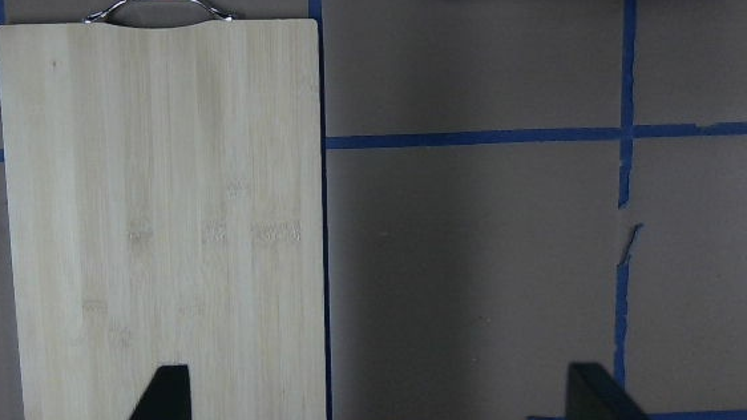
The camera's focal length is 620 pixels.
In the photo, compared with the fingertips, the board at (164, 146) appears higher.
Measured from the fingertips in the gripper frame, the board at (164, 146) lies 13.6 centimetres left, 3.2 centimetres up and 30.8 centimetres forward.
